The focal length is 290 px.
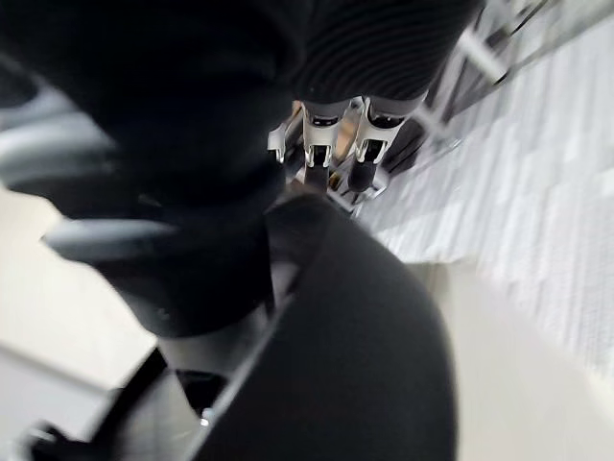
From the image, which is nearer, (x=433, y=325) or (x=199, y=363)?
(x=199, y=363)

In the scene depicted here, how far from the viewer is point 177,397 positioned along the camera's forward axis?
161 millimetres

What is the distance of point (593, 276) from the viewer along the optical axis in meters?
0.544

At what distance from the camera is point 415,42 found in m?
0.070

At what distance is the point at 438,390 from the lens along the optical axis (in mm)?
85

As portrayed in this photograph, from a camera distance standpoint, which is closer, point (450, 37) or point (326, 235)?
point (450, 37)

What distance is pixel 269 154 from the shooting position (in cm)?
6.2

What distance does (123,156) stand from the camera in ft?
0.143

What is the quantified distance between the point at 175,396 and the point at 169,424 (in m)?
0.015

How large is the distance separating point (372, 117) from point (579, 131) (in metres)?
0.961

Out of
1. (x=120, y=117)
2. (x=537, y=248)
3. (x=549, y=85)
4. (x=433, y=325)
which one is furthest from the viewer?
(x=549, y=85)

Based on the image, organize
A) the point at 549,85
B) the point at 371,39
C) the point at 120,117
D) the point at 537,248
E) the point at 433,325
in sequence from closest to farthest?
1. the point at 120,117
2. the point at 371,39
3. the point at 433,325
4. the point at 537,248
5. the point at 549,85

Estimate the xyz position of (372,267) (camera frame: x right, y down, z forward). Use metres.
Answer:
(0.023, 0.008, 0.089)

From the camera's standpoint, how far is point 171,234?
52 millimetres

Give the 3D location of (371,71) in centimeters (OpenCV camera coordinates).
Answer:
(2.0, -4.5, 7.8)

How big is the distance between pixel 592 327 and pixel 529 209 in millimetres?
360

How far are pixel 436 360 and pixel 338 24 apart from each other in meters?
0.094

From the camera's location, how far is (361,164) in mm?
170

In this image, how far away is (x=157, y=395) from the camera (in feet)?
0.517

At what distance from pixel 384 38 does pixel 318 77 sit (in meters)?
0.018

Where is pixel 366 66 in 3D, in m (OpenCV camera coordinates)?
(0.018, -0.046, 0.076)

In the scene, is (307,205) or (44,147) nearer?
(44,147)

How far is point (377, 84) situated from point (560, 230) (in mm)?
811
